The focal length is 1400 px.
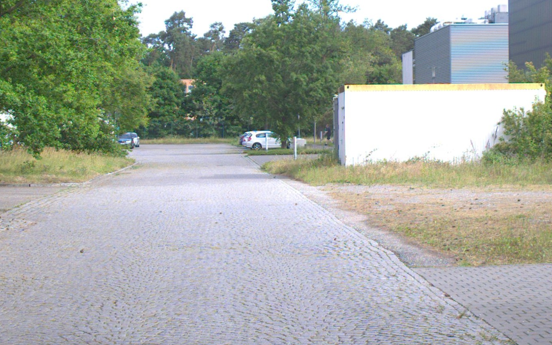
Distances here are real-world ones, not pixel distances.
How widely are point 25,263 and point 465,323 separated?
6858 millimetres

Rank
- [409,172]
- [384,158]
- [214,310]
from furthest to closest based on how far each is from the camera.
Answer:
1. [384,158]
2. [409,172]
3. [214,310]

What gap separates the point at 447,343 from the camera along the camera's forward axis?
1009cm

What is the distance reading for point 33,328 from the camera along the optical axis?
35.3 ft

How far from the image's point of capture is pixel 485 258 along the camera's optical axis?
1653cm

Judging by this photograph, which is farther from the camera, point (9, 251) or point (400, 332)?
point (9, 251)

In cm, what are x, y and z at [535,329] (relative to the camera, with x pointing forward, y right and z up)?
(1092, 201, -121)

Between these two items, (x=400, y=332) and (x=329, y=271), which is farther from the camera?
(x=329, y=271)

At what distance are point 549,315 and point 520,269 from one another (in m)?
3.62

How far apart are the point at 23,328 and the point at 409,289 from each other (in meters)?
4.09

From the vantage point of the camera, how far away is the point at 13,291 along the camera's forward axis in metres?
13.5

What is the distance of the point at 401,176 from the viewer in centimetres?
3858

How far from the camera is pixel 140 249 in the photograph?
18036 mm

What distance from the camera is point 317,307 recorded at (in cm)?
1194

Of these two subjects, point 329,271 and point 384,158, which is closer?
point 329,271

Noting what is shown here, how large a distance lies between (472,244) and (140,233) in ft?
17.4

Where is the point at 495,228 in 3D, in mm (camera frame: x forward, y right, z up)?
(21470, 3349, -847)

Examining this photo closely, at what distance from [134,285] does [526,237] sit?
763 cm

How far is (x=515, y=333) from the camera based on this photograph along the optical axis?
1072 cm

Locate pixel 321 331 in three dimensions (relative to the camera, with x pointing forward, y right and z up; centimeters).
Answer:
(1057, 34, -119)

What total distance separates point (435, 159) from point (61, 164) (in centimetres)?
1185

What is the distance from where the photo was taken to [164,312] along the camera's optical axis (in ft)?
38.0

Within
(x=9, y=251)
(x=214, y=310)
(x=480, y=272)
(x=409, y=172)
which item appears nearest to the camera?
(x=214, y=310)
